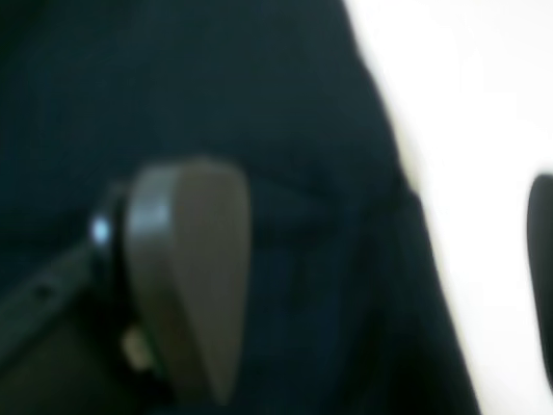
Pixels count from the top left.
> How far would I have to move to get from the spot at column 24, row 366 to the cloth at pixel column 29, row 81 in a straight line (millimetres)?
162
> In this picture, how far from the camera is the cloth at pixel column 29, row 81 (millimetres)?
213
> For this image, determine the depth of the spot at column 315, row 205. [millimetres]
175
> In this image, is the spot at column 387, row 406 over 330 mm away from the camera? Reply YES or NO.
NO
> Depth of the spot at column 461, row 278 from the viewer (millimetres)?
157
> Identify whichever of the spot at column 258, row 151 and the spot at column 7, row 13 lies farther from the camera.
spot at column 7, row 13
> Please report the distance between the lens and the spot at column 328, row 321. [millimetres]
165
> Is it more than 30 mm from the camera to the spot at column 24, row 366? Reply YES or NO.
YES
